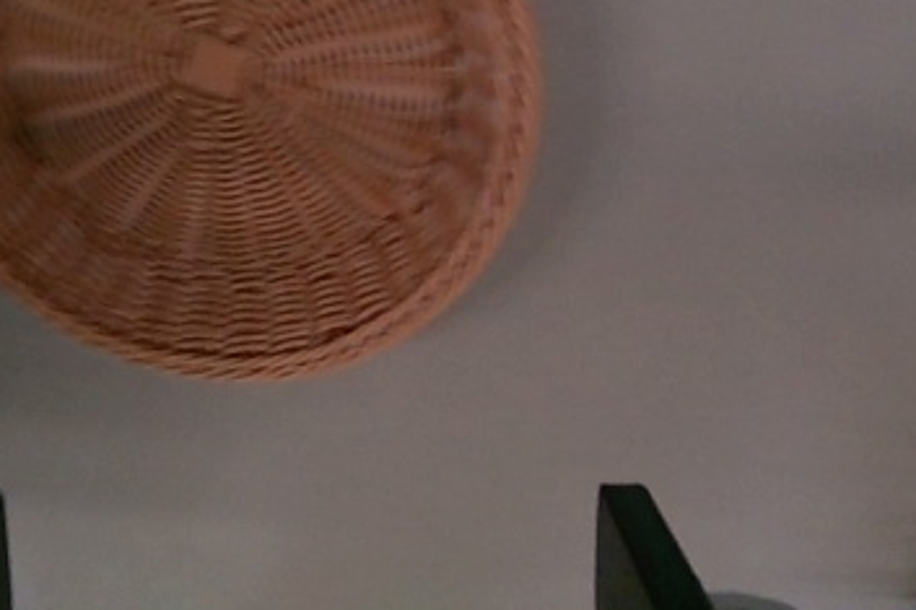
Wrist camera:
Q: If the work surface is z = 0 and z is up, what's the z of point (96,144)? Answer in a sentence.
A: It's 0.015 meters up.
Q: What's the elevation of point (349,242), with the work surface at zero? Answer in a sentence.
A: Its height is 0.018 meters.
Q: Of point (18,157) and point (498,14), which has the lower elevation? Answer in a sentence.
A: Point (18,157) is lower.
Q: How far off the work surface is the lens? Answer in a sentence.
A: The camera is at 0.455 meters.
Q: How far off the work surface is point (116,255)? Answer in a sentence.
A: Its height is 0.020 meters.
